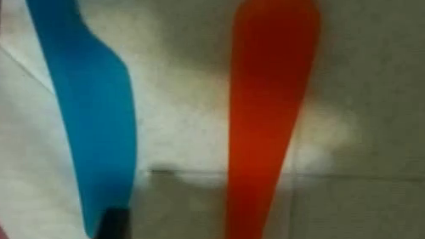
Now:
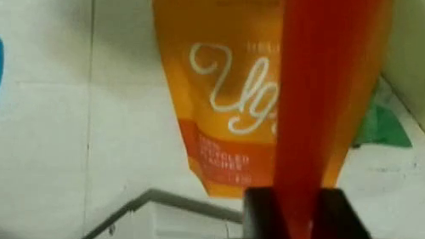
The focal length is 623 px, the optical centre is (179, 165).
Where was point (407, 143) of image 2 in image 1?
out of view
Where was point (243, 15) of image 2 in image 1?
out of view
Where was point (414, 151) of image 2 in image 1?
out of view
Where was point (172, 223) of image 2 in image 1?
out of view
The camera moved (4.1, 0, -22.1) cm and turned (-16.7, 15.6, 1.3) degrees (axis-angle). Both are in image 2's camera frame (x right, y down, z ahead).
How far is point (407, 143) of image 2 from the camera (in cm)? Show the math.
Match in image 1: out of view, so can't triangulate
Estimated depth ≈ 44.6 cm
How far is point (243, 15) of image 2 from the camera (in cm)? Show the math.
Match in image 1: out of view, so can't triangulate
Estimated depth ≈ 35.4 cm
